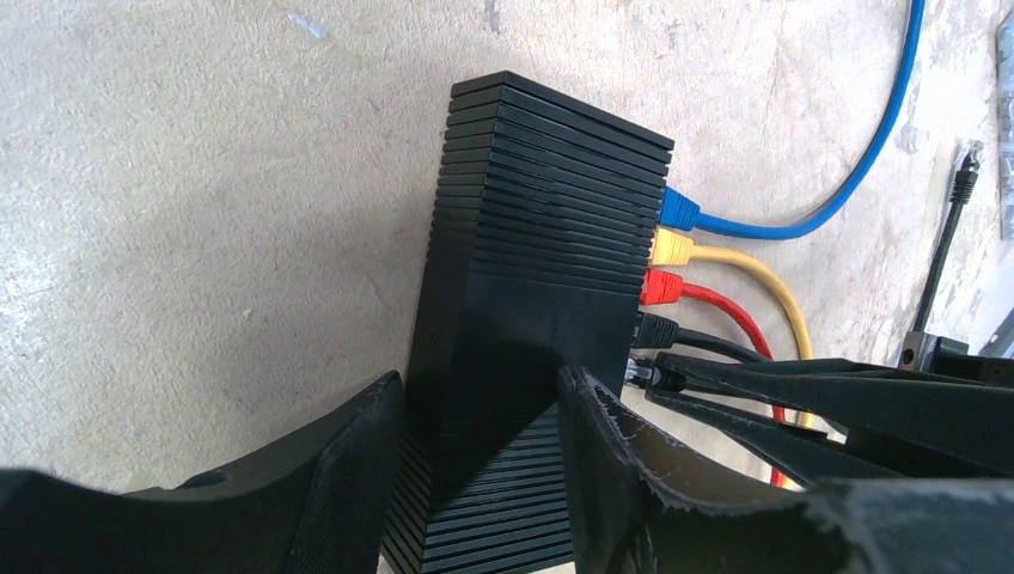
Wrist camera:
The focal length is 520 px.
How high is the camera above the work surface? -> 13.9 cm
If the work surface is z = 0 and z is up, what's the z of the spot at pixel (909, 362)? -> 6.8 cm
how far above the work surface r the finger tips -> 1.7 cm
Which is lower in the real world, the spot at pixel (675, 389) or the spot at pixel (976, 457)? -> The spot at pixel (675, 389)
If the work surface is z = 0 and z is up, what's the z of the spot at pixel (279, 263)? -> 0.0 cm
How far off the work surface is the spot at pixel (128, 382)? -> 0.0 cm
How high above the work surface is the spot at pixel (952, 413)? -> 9.9 cm
